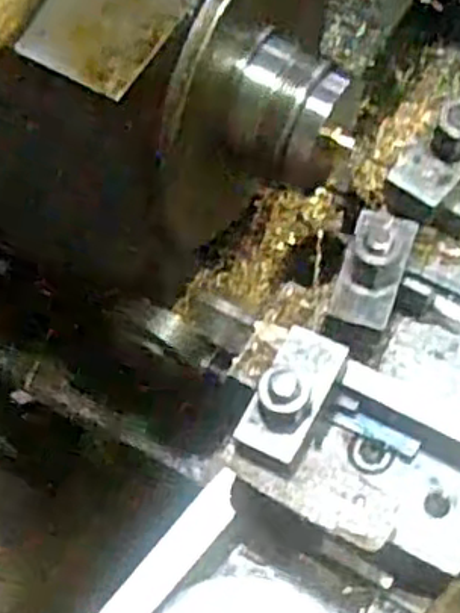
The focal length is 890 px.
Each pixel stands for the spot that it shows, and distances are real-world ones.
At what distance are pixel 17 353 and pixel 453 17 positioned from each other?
42.5 centimetres

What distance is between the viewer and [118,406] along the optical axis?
619mm

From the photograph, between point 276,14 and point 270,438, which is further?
point 276,14

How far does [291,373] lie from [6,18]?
17.1 cm

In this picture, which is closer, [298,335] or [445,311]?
[298,335]

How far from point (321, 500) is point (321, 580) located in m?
0.080

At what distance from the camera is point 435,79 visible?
72.7 cm

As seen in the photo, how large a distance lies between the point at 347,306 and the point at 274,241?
17.1cm

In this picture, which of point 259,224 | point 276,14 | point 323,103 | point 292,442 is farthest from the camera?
point 259,224

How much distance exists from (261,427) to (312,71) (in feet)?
0.535

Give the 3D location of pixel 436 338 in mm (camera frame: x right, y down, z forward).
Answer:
(92, 15, 399)

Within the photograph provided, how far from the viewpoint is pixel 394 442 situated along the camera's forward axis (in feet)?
1.230

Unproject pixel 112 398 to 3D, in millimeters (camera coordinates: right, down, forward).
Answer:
(-82, 65, 620)

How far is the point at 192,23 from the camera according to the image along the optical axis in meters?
0.360

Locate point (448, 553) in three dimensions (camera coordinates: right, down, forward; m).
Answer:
(0.090, 0.101, 0.358)

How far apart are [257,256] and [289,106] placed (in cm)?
13.6

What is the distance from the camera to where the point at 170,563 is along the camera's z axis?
0.382 meters

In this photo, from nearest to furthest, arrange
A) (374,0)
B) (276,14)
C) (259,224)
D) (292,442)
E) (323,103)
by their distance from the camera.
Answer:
(292,442)
(323,103)
(276,14)
(259,224)
(374,0)

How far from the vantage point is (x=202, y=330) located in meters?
0.496

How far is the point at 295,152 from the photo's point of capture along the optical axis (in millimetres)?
405

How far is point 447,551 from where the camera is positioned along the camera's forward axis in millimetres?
358

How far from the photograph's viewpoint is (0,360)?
0.627 meters

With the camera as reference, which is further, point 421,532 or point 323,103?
point 323,103
